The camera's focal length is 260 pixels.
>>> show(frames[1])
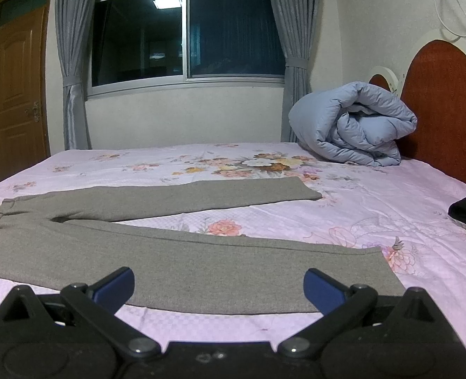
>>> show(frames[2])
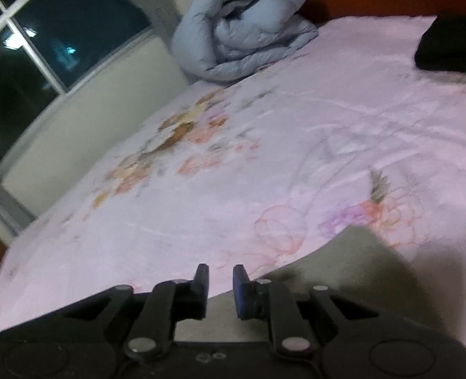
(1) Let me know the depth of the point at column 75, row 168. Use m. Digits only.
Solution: 1.52
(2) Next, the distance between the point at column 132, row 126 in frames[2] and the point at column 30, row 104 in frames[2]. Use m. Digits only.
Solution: 0.79
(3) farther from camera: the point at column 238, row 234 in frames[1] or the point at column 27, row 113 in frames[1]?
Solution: point at column 27, row 113 in frames[1]
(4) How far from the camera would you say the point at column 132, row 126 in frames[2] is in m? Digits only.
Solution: 1.58
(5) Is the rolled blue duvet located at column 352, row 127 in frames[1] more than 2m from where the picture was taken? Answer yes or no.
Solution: No.
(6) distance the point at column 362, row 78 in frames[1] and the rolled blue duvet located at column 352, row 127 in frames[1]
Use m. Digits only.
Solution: 0.88
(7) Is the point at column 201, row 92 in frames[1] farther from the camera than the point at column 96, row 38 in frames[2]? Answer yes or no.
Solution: Yes.
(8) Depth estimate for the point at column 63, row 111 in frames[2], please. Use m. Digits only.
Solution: 1.39
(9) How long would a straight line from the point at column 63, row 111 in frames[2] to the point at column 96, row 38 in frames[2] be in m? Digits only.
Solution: 0.54
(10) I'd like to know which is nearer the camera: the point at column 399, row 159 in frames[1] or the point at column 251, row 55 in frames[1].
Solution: point at column 399, row 159 in frames[1]
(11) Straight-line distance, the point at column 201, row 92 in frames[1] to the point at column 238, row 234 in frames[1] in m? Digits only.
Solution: 1.60
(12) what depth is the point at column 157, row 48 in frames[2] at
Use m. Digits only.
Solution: 1.46
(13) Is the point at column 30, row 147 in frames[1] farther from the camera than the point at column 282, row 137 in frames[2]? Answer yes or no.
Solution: Yes.
